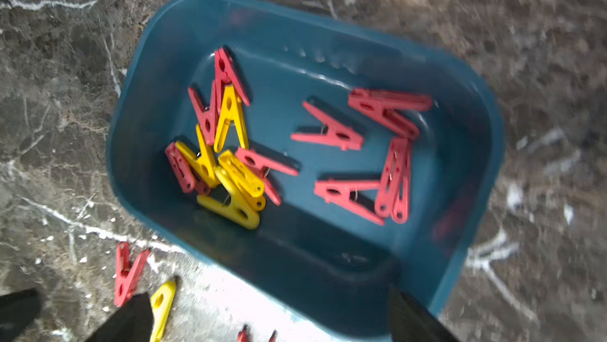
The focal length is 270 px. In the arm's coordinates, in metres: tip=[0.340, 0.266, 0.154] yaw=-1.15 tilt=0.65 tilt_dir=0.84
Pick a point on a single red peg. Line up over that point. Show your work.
Single red peg: pixel (329, 136)
Where the gripper would land: (315, 235)
Error right in the picture ≈ 0.013 m
Error up in the picture ≈ 0.074 m
Picture right, in the arm's axes = (cos(yaw), sin(yaw)) = (cos(-1.15), sin(-1.15)) = (0.408, -0.913)
Picture up, in the arm's axes = (-sin(yaw), cos(yaw)) = (0.913, 0.408)
Move = error right · picture right + error up · picture up = 0.013 · (0.408, -0.913) + 0.074 · (0.913, 0.408) = (0.073, 0.018) m
Goal = tip + move = (0.340, 0.266) + (0.073, 0.018) = (0.413, 0.284) m
Length of the move = √(0.073² + 0.018²) = 0.075 m
Lined up to begin with (within 0.02 m)? 0.075 ≥ 0.02, so no
